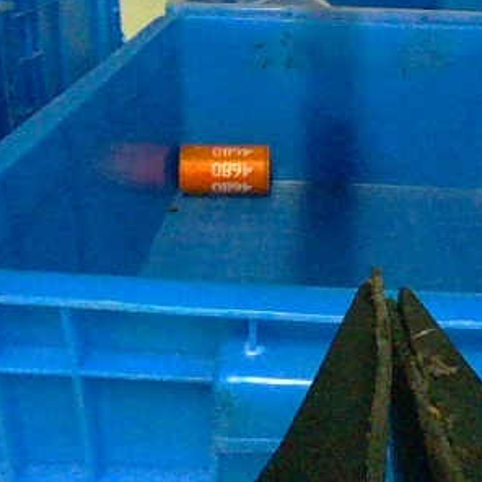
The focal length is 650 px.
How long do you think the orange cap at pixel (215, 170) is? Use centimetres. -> 7.8
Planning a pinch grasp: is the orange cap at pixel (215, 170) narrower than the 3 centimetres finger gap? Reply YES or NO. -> NO
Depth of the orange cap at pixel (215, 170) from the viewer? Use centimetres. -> 57.2
